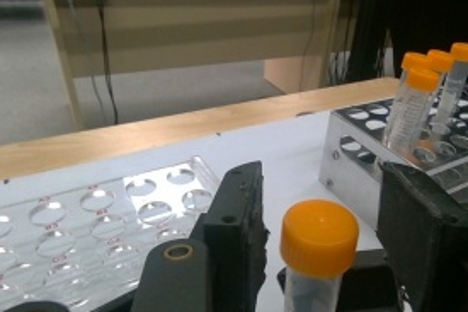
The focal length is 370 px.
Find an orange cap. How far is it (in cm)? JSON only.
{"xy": [320, 227], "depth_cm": 9.9}
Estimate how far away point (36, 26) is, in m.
2.907
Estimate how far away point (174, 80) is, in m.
2.275
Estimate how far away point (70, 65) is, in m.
1.311
